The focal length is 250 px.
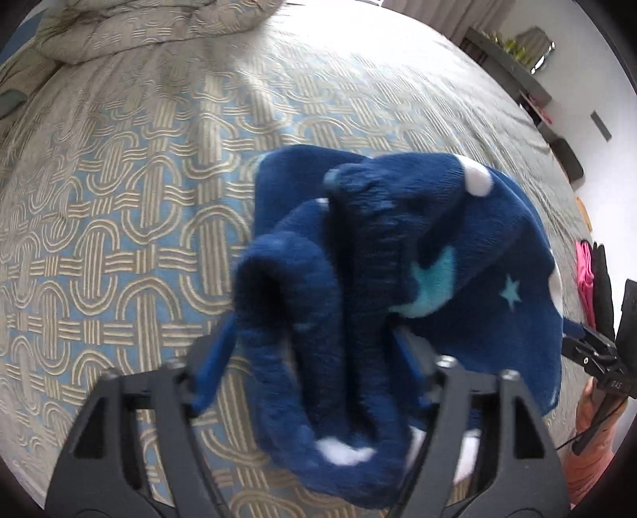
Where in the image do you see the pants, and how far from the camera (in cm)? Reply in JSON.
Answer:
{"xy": [398, 239], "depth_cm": 9.3}

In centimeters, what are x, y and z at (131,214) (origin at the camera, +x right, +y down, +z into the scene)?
(-14.4, -3.3, 15.8)

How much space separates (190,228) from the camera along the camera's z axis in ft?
0.545

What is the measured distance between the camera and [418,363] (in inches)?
2.92

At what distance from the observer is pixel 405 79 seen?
0.319 m

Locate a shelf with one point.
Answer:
(514, 64)

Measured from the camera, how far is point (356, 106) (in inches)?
9.84

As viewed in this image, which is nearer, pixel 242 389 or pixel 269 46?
pixel 242 389

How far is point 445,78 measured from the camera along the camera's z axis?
1.262 ft

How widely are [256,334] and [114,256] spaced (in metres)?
0.142

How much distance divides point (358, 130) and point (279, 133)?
84mm

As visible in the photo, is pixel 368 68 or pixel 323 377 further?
pixel 368 68

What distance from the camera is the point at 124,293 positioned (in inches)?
5.48

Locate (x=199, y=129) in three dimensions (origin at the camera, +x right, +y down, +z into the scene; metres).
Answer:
(-0.106, -0.120, 0.197)

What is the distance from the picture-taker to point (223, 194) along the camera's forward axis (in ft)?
0.585

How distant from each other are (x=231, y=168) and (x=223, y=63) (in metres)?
0.214

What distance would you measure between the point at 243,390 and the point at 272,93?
0.286 m

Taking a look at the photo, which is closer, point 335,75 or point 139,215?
point 139,215

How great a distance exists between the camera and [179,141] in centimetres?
18.8
